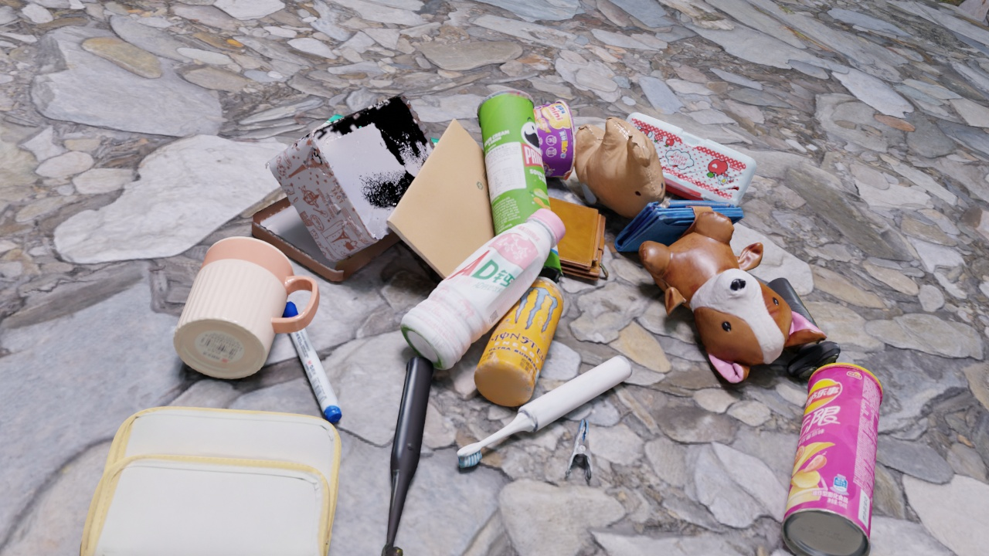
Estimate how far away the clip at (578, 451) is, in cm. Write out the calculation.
Edges: (580, 420), (568, 476)
Actual size ≈ 5.2 cm
Size in the image = sqrt((580 - 568)^2 + (476 - 420)^2) = 57 px
Focal length ≈ 710 px
Depth = focal length * actual size / size in the image = 710 * 5.2 / 57 = 64.8 cm
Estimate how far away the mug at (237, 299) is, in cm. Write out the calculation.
Edges: (275, 247), (215, 378)
Actual size ≈ 13.0 cm
Size in the image = sqrt((275 - 215)^2 + (378 - 247)^2) = 144 px
Depth = focal length * actual size / size in the image = 710 * 13.0 / 144 = 64.1 cm
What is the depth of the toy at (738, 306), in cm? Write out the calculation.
Edges: (697, 209), (815, 369)
Actual size ≈ 22.4 cm
Size in the image = sqrt((815 - 697)^2 + (369 - 209)^2) = 199 px
Depth = focal length * actual size / size in the image = 710 * 22.4 / 199 = 79.9 cm
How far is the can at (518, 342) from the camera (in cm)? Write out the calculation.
Edges: (542, 277), (495, 404)
Actual size ≈ 13.6 cm
Size in the image = sqrt((542 - 495)^2 + (404 - 277)^2) = 135 px
Depth = focal length * actual size / size in the image = 710 * 13.6 / 135 = 71.5 cm
